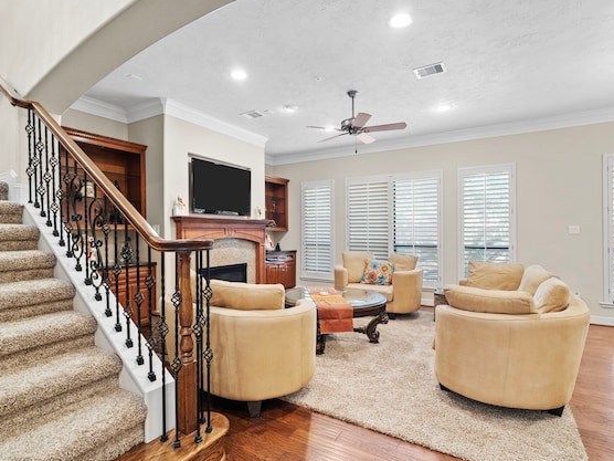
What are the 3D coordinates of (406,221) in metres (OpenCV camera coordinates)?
(1.87, -0.17, 6.52)

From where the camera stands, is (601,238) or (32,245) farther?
(601,238)

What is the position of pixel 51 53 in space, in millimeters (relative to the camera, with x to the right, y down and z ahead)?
(-2063, -1425, 2645)

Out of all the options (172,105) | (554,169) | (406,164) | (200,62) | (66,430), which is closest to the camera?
(66,430)

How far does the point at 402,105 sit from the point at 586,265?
3.58 m

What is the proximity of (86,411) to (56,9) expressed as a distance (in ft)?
9.70

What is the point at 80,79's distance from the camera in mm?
2774

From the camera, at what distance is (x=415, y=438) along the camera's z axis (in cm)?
222

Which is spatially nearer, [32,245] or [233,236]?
[32,245]

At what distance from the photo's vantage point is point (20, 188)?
2.84 m

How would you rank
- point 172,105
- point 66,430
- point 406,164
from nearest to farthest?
1. point 66,430
2. point 172,105
3. point 406,164

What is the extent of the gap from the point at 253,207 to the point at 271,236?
1850 millimetres

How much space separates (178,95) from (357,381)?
3.95 metres

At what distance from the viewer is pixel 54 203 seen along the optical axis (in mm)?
2658

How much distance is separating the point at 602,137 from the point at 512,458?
508cm

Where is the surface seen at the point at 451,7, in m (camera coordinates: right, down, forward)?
(1.12, -1.74, 2.71)

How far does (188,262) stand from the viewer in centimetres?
184

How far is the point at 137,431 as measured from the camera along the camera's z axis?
1766 mm

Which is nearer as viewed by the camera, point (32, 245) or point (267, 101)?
point (32, 245)

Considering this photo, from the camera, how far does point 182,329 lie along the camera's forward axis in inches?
70.6

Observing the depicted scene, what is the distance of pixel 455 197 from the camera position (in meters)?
6.08

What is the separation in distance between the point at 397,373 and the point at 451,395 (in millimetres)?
519

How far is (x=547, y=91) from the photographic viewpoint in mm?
4395
